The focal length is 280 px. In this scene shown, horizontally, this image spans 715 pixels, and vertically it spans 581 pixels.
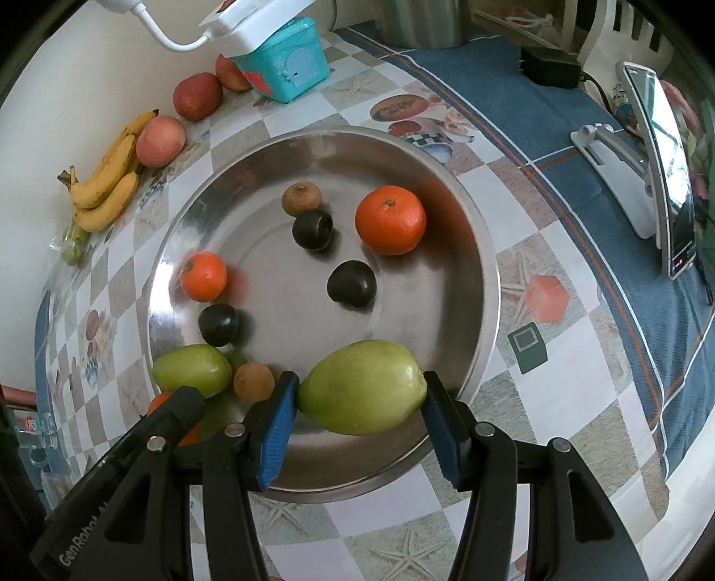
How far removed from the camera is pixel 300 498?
0.370 feet

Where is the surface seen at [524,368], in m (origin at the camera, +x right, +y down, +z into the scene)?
(0.095, 0.035, 0.132)

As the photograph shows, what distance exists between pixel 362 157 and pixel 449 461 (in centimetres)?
17.7

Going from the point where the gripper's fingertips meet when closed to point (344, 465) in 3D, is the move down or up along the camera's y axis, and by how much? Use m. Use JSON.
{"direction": "down", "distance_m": 0.046}

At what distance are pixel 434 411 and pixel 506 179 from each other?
16.3cm

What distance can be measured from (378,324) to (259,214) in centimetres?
12.6

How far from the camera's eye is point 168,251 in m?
0.177

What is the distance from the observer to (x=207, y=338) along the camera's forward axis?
6.43 inches

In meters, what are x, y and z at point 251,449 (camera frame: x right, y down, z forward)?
(-0.031, 0.043, 0.071)

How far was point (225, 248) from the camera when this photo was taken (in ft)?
0.644

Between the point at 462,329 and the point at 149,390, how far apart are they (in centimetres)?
25.8

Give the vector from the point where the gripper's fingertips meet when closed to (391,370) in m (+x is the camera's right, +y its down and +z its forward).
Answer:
(0.012, -0.013, -0.028)

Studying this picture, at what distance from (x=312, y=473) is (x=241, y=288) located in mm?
133

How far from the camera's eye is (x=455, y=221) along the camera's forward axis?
13.4 centimetres

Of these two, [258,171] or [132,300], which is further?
[132,300]

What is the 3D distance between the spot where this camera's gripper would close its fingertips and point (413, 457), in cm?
4.4

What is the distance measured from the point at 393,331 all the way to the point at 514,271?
8.3cm

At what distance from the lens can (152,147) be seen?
222mm

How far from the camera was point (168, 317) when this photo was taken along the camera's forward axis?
17.7 cm

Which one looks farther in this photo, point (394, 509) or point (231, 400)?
point (231, 400)

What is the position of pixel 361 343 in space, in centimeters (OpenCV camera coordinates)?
(0.2, 1.5, 11.1)

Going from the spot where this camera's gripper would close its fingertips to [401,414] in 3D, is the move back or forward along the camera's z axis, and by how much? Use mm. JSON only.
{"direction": "back", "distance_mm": 29}

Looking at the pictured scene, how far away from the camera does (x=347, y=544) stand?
0.129 m

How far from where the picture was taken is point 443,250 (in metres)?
0.147

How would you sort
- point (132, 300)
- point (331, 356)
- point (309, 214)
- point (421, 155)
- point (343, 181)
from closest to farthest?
point (331, 356) → point (421, 155) → point (309, 214) → point (343, 181) → point (132, 300)

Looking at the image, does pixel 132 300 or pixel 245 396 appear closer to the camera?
pixel 245 396

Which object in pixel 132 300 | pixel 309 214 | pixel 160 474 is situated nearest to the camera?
pixel 160 474
